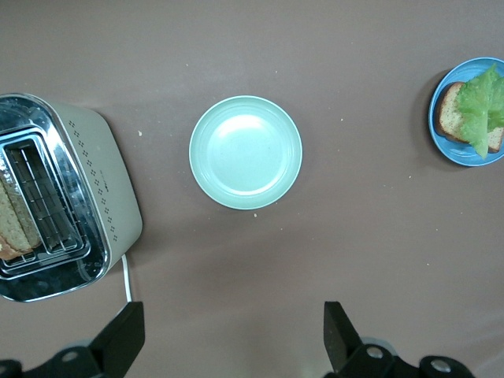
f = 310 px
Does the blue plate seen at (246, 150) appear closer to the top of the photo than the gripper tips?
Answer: yes
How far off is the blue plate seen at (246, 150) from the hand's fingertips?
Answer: 16.1 inches
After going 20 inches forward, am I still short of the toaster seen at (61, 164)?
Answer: no
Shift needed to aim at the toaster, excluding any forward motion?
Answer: left: 8.6 inches / up: 3.0 inches
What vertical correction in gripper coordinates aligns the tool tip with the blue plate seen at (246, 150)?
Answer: up: 4.1 inches
